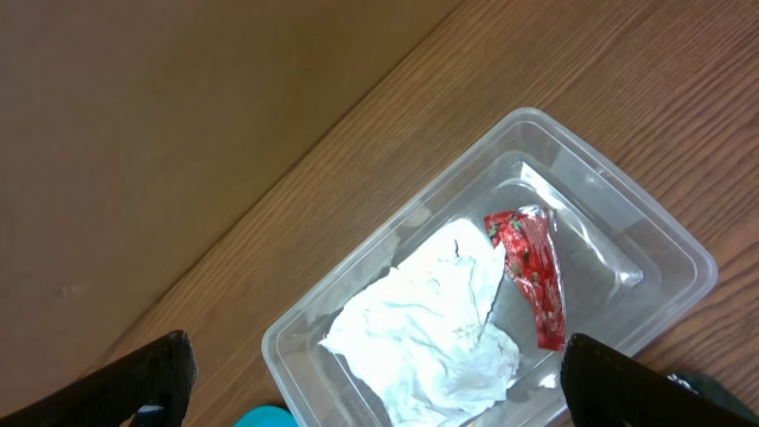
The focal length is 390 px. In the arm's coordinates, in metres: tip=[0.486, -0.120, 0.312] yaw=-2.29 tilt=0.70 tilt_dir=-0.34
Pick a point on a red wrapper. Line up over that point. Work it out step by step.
Red wrapper: at (520, 227)
Spot straight below the gripper: (467, 311)
Error right in the picture ≈ 0.052 m
Error up in the picture ≈ 0.080 m
Picture right, in the arm's axes = (cos(yaw), sin(yaw)) = (cos(-2.29), sin(-2.29)) = (-0.659, -0.752)
Picture up, in the arm's axes = (-sin(yaw), cos(yaw)) = (0.752, -0.659)
Move = error right × picture right + error up × picture up = 0.052 × (-0.659, -0.752) + 0.080 × (0.752, -0.659) = (0.026, -0.092) m
Target = tip + move = (0.486, -0.120) + (0.026, -0.092) = (0.512, -0.212) m
Distance to move = √(0.026² + (-0.092)²) = 0.096 m
Lined up before the move (within 0.02 m)? 0.096 ≥ 0.02, so no
